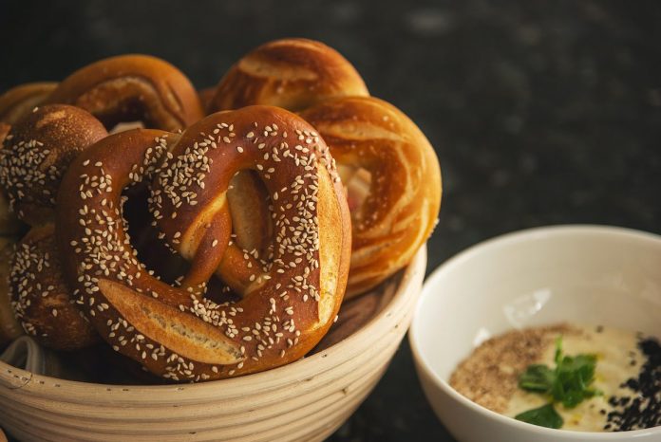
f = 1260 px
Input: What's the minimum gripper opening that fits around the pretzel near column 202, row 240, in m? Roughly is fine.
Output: 0.12 m.
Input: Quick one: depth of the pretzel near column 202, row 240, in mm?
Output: 534 mm.
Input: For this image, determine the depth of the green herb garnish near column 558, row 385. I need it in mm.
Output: 584 mm.
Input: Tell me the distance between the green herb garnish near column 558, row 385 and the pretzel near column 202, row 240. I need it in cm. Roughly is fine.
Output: 18 cm.
